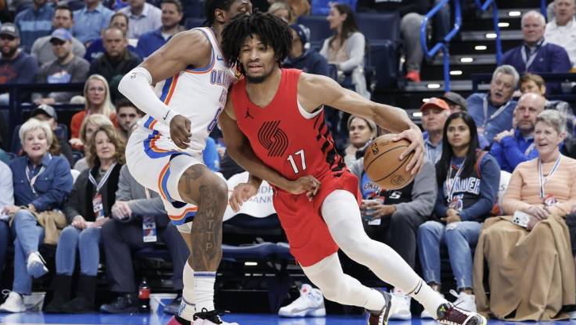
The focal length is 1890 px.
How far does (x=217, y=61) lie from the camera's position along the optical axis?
378 inches

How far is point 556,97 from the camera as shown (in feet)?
55.3

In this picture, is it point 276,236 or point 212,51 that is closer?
point 212,51

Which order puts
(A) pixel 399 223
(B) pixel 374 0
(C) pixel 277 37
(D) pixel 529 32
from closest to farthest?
(C) pixel 277 37 → (A) pixel 399 223 → (D) pixel 529 32 → (B) pixel 374 0

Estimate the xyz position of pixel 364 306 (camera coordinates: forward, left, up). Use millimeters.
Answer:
(9849, -401, -750)

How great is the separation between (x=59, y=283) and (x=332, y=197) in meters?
5.83

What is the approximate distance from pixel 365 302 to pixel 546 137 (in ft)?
15.3

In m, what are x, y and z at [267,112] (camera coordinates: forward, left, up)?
(9.36, 0.10, 0.25)

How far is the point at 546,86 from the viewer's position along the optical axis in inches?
693

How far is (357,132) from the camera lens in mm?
15368

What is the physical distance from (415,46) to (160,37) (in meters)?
2.80

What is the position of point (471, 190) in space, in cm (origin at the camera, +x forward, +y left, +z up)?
(1432, -139, -21)

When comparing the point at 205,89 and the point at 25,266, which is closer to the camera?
the point at 205,89

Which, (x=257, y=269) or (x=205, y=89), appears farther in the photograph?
(x=257, y=269)

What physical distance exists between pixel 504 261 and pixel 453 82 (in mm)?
7491

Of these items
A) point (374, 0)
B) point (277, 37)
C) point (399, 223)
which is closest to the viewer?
point (277, 37)

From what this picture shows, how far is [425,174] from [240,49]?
17.3ft

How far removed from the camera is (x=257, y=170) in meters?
9.64

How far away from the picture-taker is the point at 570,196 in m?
13.9

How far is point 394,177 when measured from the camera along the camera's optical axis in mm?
8939

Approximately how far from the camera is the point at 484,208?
1421 cm

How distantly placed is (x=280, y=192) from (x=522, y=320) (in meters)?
3.94

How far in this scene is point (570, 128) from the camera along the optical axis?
50.8ft
